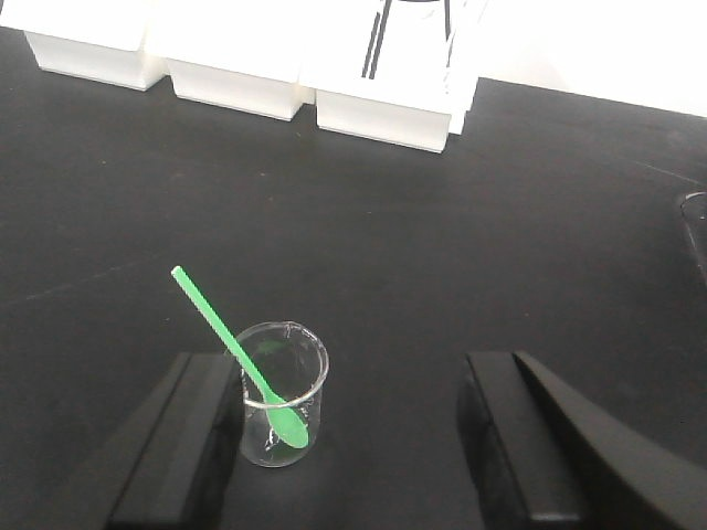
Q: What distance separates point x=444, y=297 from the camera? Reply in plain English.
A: The camera is separated from point x=444, y=297 by 384 mm.
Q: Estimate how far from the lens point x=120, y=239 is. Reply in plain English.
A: Point x=120, y=239 is at a depth of 402 mm.
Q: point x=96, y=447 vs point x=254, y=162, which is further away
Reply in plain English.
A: Of point x=96, y=447 and point x=254, y=162, the more distant from the viewpoint is point x=254, y=162.
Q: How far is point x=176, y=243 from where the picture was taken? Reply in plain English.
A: From the lens, point x=176, y=243 is about 404 mm away.
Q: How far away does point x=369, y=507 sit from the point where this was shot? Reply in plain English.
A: In this image, the depth of point x=369, y=507 is roughly 269 mm.
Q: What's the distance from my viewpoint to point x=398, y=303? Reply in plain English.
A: In camera coordinates, point x=398, y=303 has a depth of 376 mm.
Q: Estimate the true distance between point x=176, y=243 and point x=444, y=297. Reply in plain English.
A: A string stretched from point x=176, y=243 to point x=444, y=297 would measure 200 mm.
